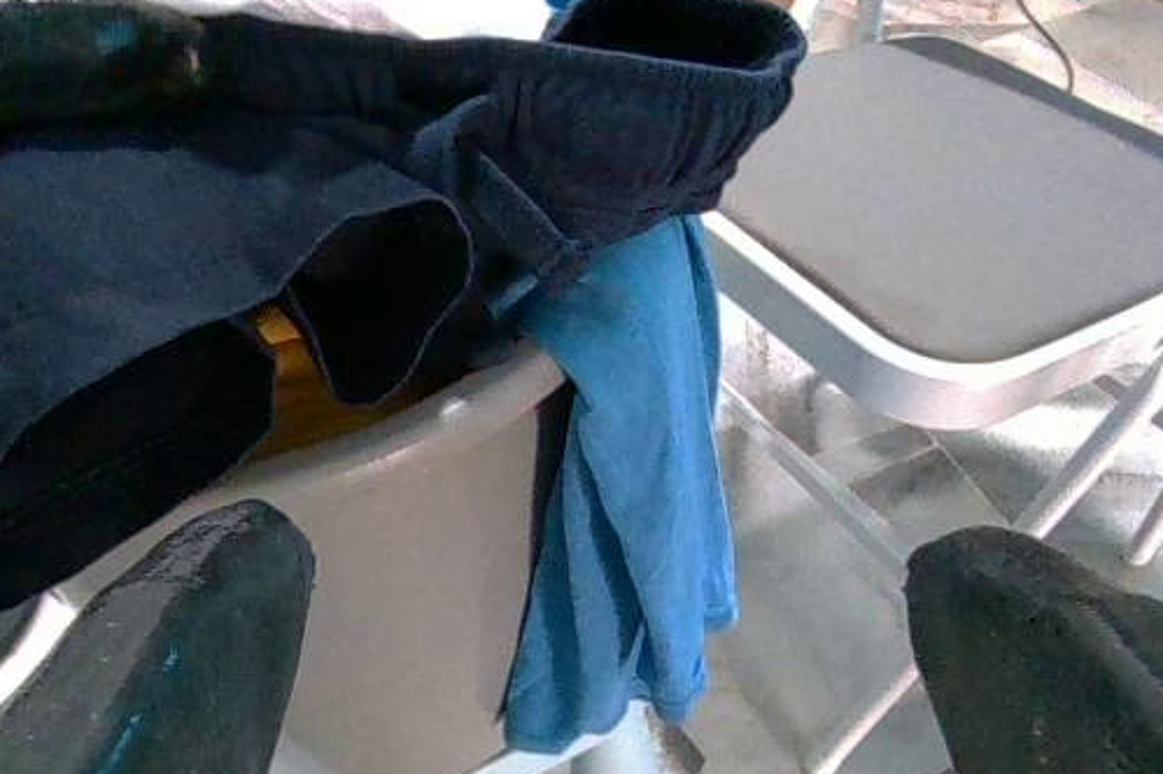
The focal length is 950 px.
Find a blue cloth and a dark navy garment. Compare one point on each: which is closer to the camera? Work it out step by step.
Blue cloth: at (632, 588), depth: about 37.0 cm
Dark navy garment: at (392, 187), depth: about 22.4 cm
Comparison: 22.4 < 37.0
Answer: dark navy garment
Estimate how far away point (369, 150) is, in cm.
23.8
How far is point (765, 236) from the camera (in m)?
0.572
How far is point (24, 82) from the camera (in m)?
0.212
